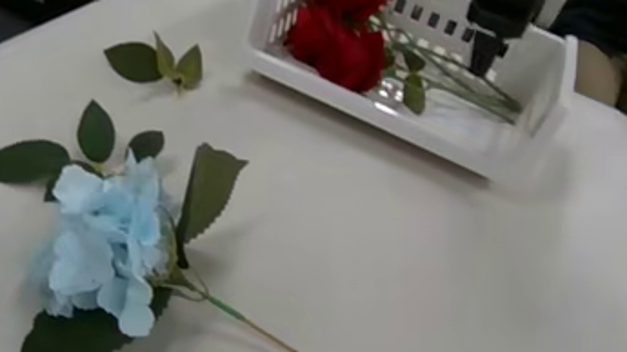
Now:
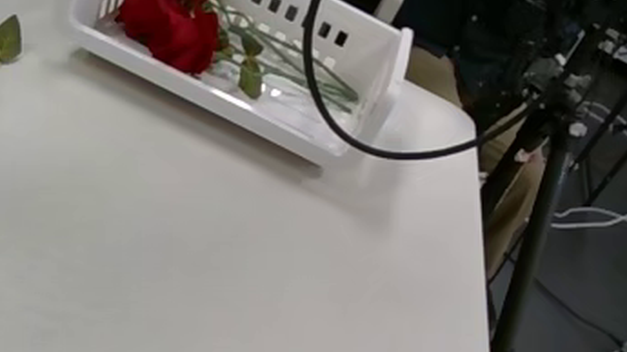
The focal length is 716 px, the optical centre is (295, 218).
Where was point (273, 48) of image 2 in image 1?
[434, 62]
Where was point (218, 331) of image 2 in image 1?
[403, 341]
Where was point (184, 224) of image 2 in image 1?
[362, 237]
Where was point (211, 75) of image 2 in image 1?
[377, 92]
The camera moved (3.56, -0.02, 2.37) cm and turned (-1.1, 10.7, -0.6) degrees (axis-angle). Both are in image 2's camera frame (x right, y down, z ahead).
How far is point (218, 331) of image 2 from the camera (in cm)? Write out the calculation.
Same point in image 1: (403, 341)
Lens distortion: small
Corrected for the turn = (403, 341) rotated by (1.1, -10.7, 0.6) degrees = (267, 326)
Disparity in x = 267 − 218 = 49 px
Pixels from centre = 267 − 295 = -28 px
Depth = (focal length × move right − pixels from centre × move ahead) / disparity = (716 × 3.56 − (-28) × 2.37) / 49 = (2548.96 − (-66.36)) / 49 = 2615.32 / 49 = 53.4 cm
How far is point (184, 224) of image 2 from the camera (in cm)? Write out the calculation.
Same point in image 1: (362, 237)
Lens distortion: small
Corrected for the turn = (362, 237) rotated by (1.1, -10.7, 0.6) degrees = (228, 223)
Disparity in x = 228 − 184 = 44 px
Pixels from centre = 228 − 295 = -67 px
Depth = (focal length × move right − pixels from centre × move ahead) / disparity = (716 × 3.56 − (-67) × 2.37) / 44 = (2548.96 − (-158.79)) / 44 = 2707.75 / 44 = 61.5 cm
